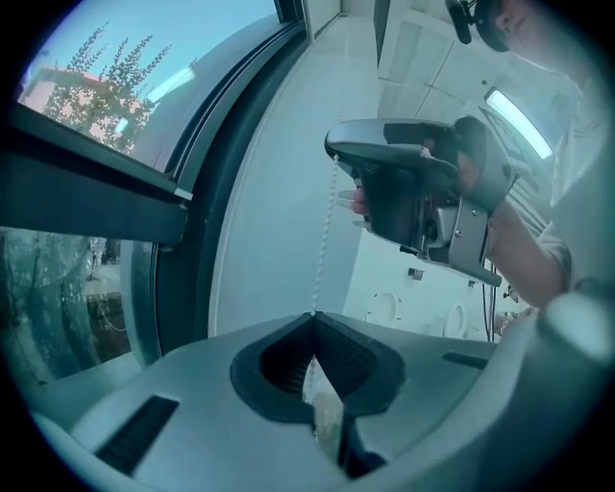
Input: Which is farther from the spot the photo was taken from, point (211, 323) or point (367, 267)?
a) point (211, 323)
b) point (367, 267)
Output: b
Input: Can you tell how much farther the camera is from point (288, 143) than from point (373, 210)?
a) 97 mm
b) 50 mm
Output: a
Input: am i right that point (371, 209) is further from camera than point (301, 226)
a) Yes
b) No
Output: b
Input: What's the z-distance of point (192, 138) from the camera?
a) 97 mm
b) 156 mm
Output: b
